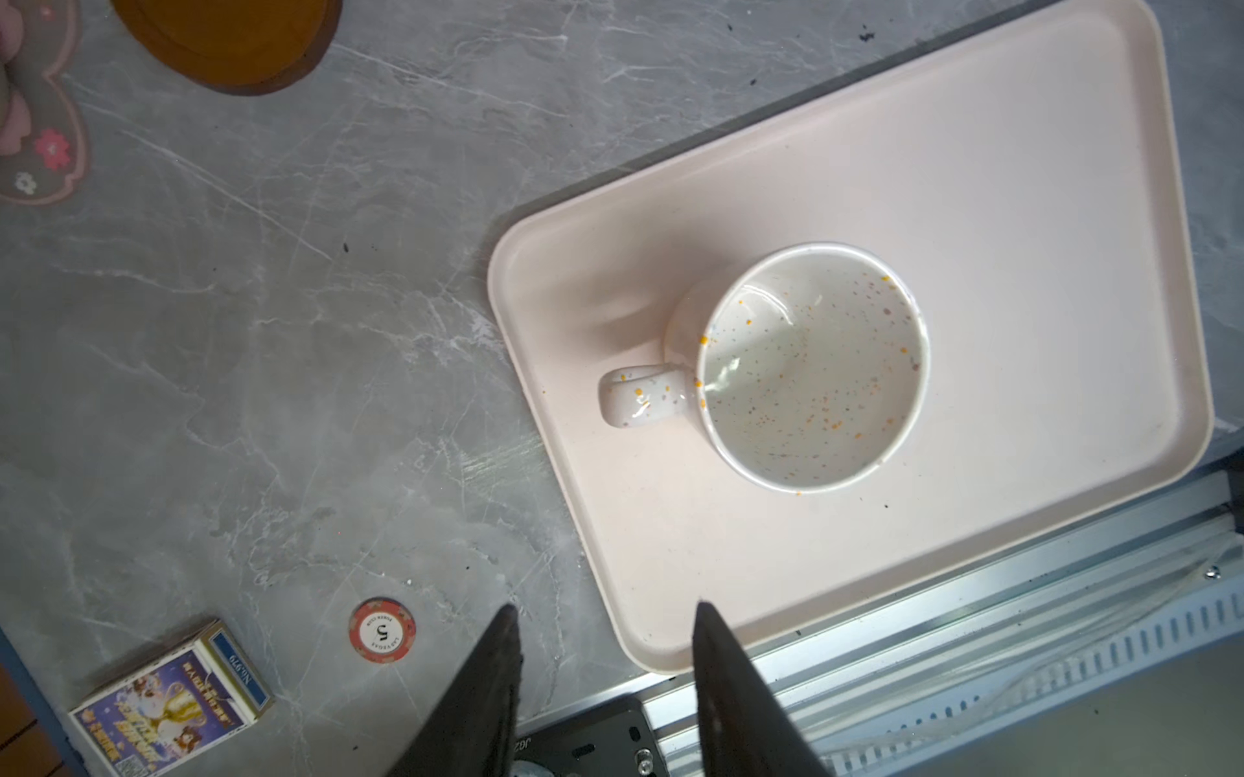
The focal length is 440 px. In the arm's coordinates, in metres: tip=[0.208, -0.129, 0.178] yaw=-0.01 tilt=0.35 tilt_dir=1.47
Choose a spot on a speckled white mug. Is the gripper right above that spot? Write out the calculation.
Speckled white mug: at (797, 338)
Going straight down, the gripper lands at: (591, 439)
Offset right in the image ≈ 0.117 m
Offset up in the image ≈ 0.056 m
Image right, in the arm's axes = (cos(yaw), sin(yaw)) = (cos(-0.01), sin(-0.01)) = (1.000, -0.010)
Image up, in the arm's axes = (-sin(yaw), cos(yaw)) = (0.010, 1.000)
Move = offset right * image right + offset up * image up = 0.117 * (1.000, -0.010) + 0.056 * (0.010, 1.000) = (0.118, 0.055) m
New position = tip + move = (0.208, -0.129) + (0.118, 0.055) = (0.326, -0.074) m
Length of the move = sqrt(0.118^2 + 0.055^2) = 0.130 m
Lined up (within 0.02 m)? 0.130 >= 0.02, so no
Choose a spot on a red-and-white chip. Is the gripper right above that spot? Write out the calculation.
Red-and-white chip: at (382, 624)
Going straight down, the gripper lands at: (591, 439)
Offset right in the image ≈ -0.130 m
Offset up in the image ≈ -0.109 m
Image right, in the arm's axes = (cos(yaw), sin(yaw)) = (cos(-0.01), sin(-0.01)) = (1.000, -0.010)
Image up, in the arm's axes = (-sin(yaw), cos(yaw)) = (0.010, 1.000)
Move = offset right * image right + offset up * image up = -0.130 * (1.000, -0.010) + (-0.109) * (0.010, 1.000) = (-0.131, -0.108) m
New position = tip + move = (0.208, -0.129) + (-0.131, -0.108) = (0.077, -0.237) m
Length of the move = sqrt((-0.131)^2 + (-0.108)^2) = 0.170 m
Lined up (within 0.02 m)? 0.170 >= 0.02, so no
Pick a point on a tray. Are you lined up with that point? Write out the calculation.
Tray: at (991, 163)
Going straight down, the gripper lands at: (591, 439)
Offset right in the image ≈ 0.228 m
Offset up in the image ≈ 0.148 m
Image right, in the arm's axes = (cos(yaw), sin(yaw)) = (cos(-0.01), sin(-0.01)) = (1.000, -0.010)
Image up, in the arm's axes = (-sin(yaw), cos(yaw)) = (0.010, 1.000)
Move = offset right * image right + offset up * image up = 0.228 * (1.000, -0.010) + 0.148 * (0.010, 1.000) = (0.229, 0.146) m
New position = tip + move = (0.208, -0.129) + (0.229, 0.146) = (0.437, 0.017) m
Length of the move = sqrt(0.229^2 + 0.146^2) = 0.272 m
Lined up (within 0.02 m)? 0.272 >= 0.02, so no
